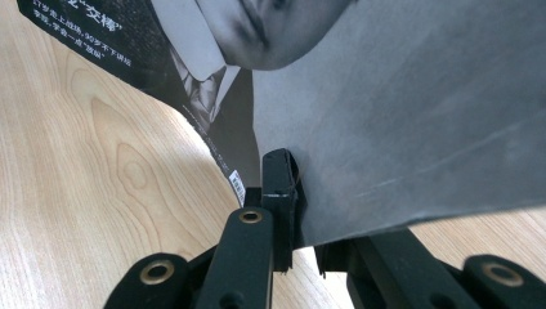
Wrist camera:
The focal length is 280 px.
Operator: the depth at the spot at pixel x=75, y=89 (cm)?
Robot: approx. 24.0 cm
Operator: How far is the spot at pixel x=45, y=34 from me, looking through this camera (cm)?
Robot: approx. 27.7 cm
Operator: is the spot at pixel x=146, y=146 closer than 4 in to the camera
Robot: nope
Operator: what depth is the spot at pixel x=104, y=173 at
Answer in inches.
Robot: approx. 7.8 in
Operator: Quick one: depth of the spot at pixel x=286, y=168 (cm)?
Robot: approx. 8.8 cm
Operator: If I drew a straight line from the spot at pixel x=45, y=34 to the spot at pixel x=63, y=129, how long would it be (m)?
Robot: approx. 0.132 m
